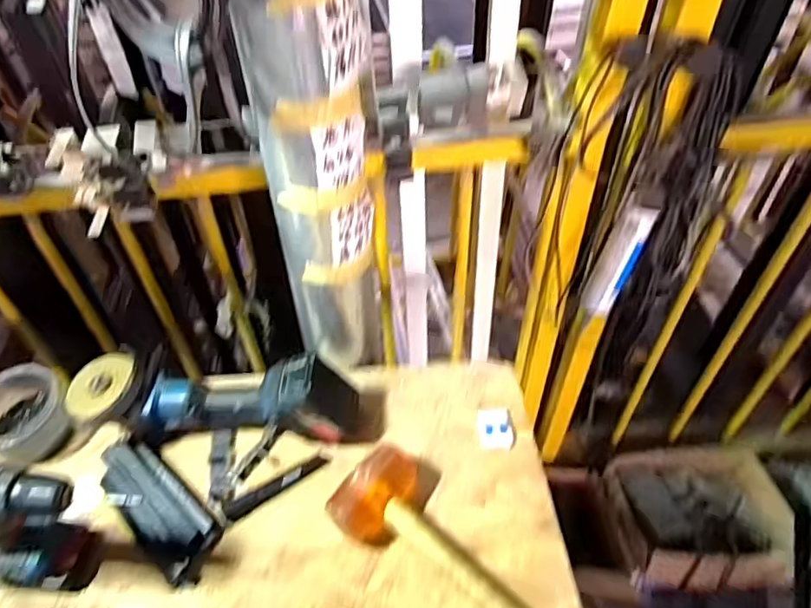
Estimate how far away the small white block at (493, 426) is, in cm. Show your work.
Opposite edges: (495, 408), (495, 449)
Real size parallel to the image plane ≈ 5.5 cm
Size in the image = 449 - 408 = 41 px
Focal length ≈ 570 px
Distance from the camera = focal length * real size / size in the image = 570 * 5.5 / 41 = 76.5 cm
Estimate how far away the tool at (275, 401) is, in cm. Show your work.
Opposite edges: (141, 404), (361, 402)
Real size parallel to the image plane ≈ 29.2 cm
Size in the image = sqrt((361 - 141)^2 + (404 - 402)^2) = 220 px
Distance from the camera = focal length * real size / size in the image = 570 * 29.2 / 220 = 75.7 cm
